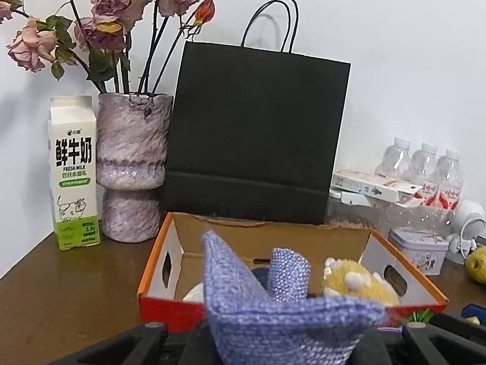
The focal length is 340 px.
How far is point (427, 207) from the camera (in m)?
0.64
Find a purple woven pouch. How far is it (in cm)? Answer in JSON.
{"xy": [291, 347], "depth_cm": 6.9}
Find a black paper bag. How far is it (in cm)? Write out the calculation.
Location: (256, 117)
Edge pixels: (243, 218), (266, 50)
Apparent span = sqrt((266 - 243)**2 + (218 - 50)**2) = 170 px
True span ~ 26.3 cm
Depth = focal length * true span / apparent span = 340 * 26.3 / 170 = 52.6 cm
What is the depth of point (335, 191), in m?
0.54
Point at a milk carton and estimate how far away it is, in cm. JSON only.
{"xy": [73, 124], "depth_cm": 40.9}
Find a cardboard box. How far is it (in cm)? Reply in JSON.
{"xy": [163, 287], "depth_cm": 36.2}
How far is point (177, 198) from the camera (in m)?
0.51
